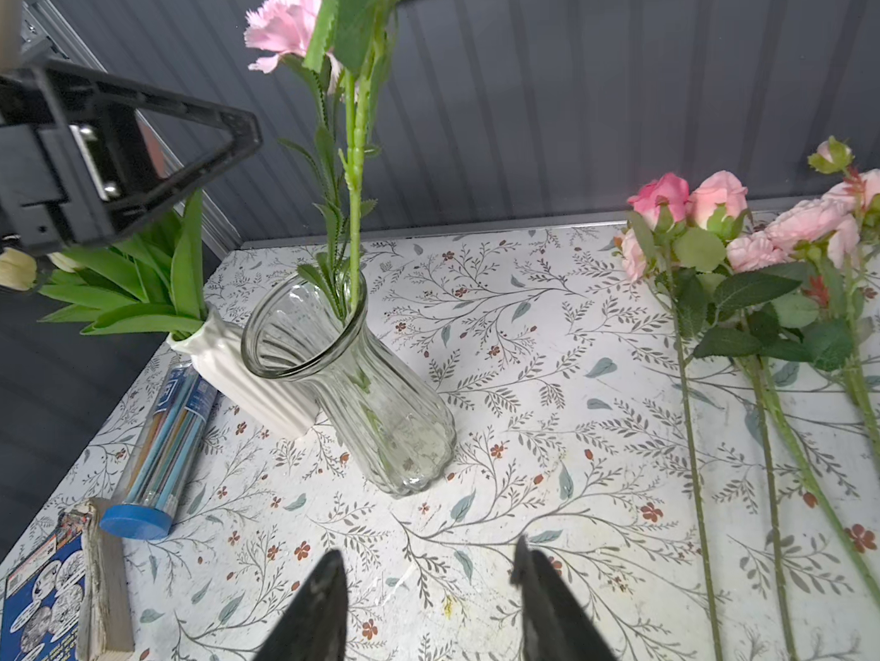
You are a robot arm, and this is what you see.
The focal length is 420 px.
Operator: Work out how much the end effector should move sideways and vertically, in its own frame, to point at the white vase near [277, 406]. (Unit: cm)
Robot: left 18.0 cm / down 19.0 cm
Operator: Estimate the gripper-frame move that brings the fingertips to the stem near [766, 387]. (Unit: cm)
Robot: right 27.4 cm / down 11.1 cm / forward 24.0 cm
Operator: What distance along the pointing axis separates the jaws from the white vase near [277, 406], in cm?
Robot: 32.1 cm
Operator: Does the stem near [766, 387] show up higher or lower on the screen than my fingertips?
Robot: higher
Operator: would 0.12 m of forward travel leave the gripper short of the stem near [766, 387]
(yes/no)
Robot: yes
